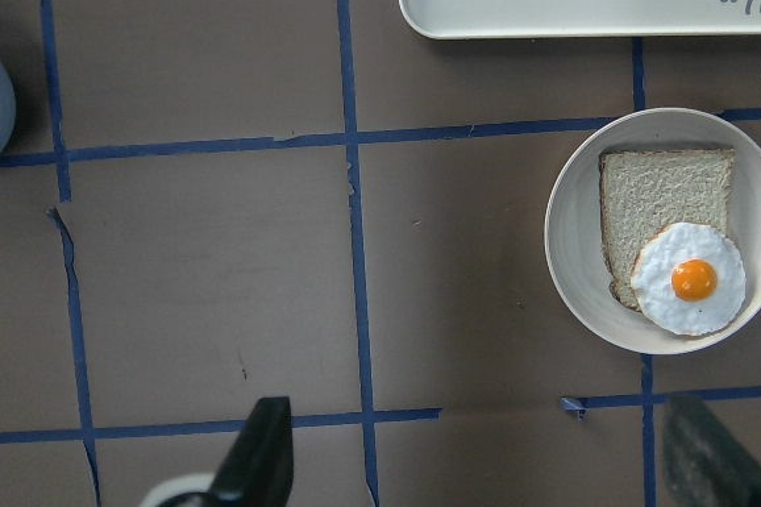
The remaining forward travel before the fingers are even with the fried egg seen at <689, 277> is 32 centimetres.
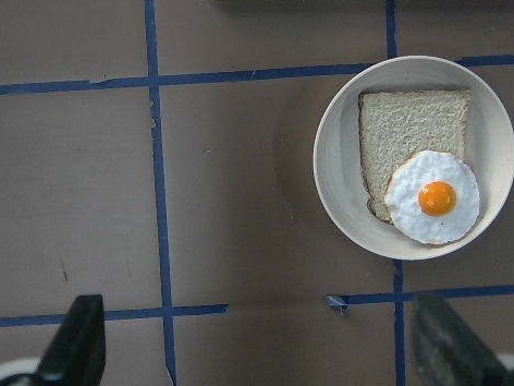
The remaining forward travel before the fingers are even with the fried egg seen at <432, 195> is 32 centimetres.
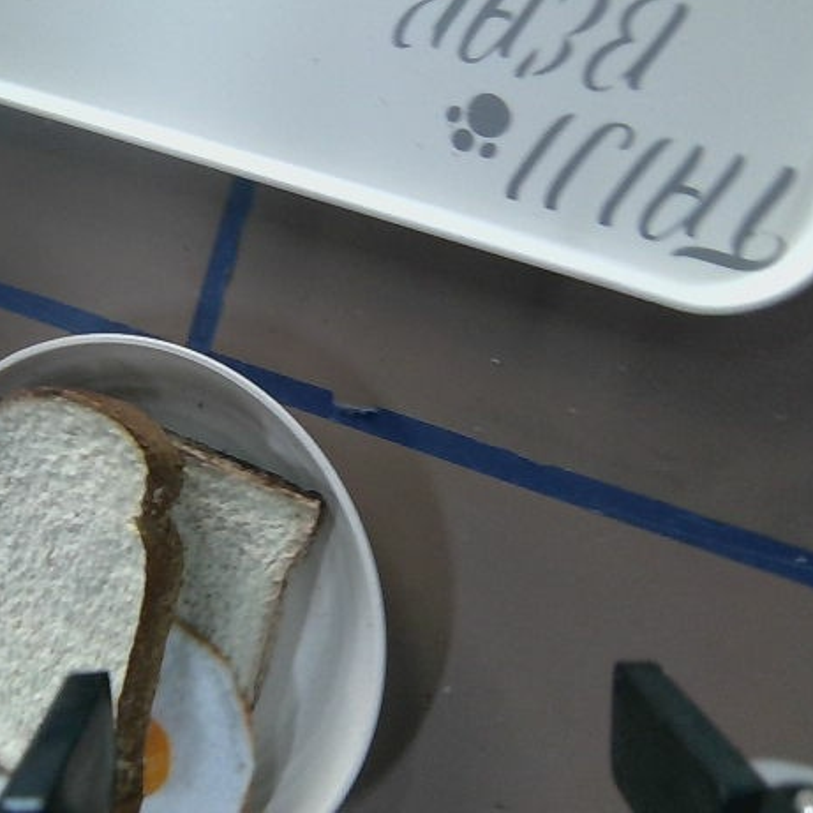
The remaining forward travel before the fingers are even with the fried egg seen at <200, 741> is 11 centimetres.
